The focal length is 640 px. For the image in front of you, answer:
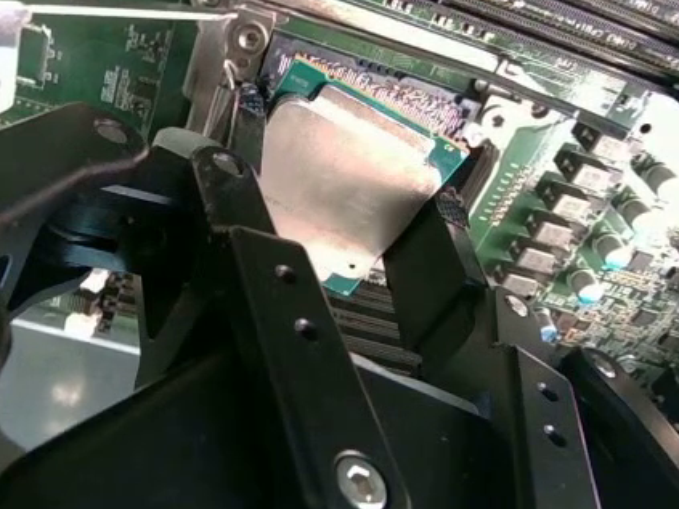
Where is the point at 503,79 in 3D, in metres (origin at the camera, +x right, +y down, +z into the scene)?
(0.043, -0.047, 0.169)

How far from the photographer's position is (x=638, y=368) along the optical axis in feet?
0.801

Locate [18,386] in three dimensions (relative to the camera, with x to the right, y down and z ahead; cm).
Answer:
(-9.7, 4.0, 18.8)

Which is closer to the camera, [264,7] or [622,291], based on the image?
[264,7]

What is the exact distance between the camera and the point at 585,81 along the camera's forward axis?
173 mm

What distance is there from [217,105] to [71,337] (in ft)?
0.329

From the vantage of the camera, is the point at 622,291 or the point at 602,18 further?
the point at 622,291

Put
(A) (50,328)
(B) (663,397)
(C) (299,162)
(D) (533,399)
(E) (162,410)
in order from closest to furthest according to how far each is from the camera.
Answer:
1. (E) (162,410)
2. (D) (533,399)
3. (C) (299,162)
4. (A) (50,328)
5. (B) (663,397)

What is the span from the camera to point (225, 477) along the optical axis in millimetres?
67

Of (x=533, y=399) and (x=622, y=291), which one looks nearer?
(x=533, y=399)

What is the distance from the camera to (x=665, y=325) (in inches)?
9.14

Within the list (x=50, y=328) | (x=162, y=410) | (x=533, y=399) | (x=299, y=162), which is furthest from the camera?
(x=50, y=328)

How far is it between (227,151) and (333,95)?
0.033 meters

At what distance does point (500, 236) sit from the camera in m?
0.204

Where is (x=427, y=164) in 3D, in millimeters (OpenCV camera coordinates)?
(20, -21, 149)

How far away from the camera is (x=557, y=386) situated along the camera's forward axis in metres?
0.101

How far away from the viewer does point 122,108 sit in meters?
0.170

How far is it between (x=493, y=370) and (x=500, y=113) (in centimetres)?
9.0

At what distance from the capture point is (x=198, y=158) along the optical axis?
0.114 m

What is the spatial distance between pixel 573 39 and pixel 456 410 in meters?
0.113

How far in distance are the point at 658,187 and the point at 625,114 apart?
24 mm

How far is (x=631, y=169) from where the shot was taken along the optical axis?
0.193 meters

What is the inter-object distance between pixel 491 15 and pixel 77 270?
116 millimetres
